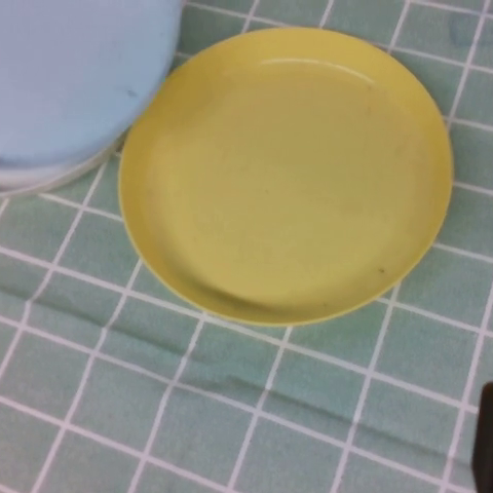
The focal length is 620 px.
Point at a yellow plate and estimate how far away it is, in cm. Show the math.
Location: (286, 185)
Edges: (196, 305), (379, 50)
Apparent span = sqrt((379 - 196)^2 + (305 - 50)^2) = 314 px
Physical span ≈ 19.3 cm
Depth = focal length * physical span / apparent span = 620 * 19.3 / 314 = 38.1 cm
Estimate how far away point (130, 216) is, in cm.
36.5
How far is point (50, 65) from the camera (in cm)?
41.7
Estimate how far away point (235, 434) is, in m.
0.33
